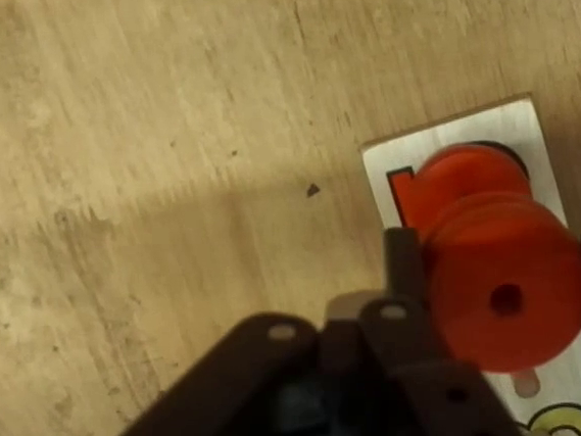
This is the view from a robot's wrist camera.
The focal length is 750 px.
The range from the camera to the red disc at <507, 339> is 157 mm.
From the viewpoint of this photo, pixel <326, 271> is 248 mm away.
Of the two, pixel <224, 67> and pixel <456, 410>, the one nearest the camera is pixel <456, 410>.
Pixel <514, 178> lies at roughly 202 mm from the camera.
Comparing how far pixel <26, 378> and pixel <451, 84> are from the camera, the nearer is pixel <451, 84>.
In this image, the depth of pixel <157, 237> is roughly 254 mm.
